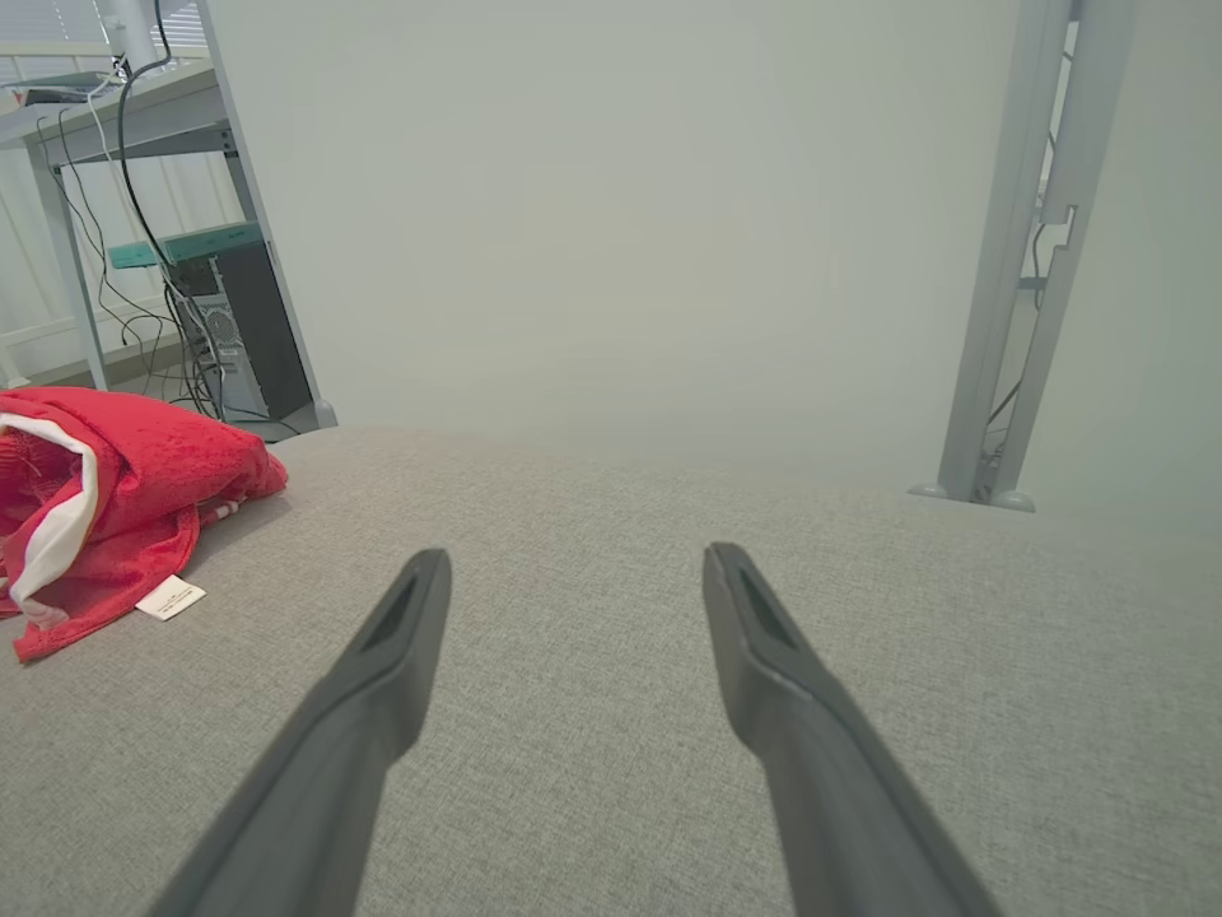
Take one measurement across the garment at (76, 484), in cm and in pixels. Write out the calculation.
Real size ≈ 14.4 cm
Edges: (6, 392), (154, 586)
Size in the image = √((154 − 6)² + (586 − 392)²) = 244 px
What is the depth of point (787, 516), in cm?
36.4
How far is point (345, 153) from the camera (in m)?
0.82
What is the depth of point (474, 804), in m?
0.22
